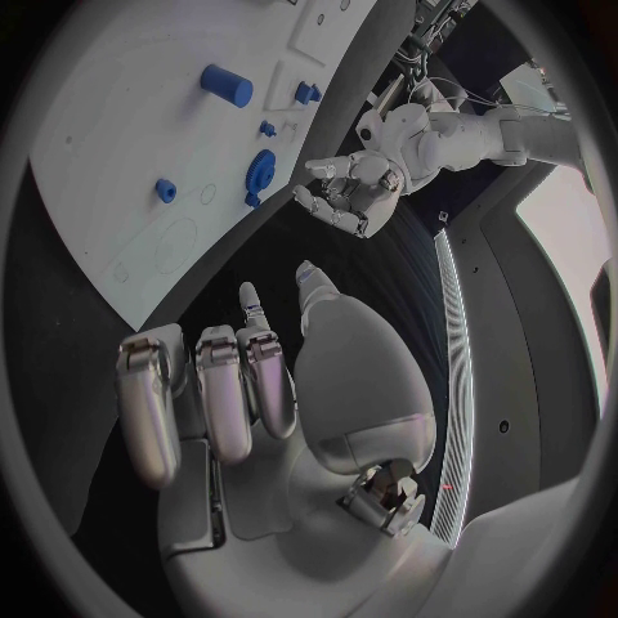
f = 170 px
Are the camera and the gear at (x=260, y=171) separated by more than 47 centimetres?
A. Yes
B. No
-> B.
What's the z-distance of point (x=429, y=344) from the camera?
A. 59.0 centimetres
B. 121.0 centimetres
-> B.
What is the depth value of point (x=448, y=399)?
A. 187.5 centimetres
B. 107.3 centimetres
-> B.
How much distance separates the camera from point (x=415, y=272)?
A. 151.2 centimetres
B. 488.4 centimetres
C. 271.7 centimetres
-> A.
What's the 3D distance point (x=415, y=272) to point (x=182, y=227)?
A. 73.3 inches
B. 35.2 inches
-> A.
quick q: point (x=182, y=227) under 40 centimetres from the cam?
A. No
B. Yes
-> B.
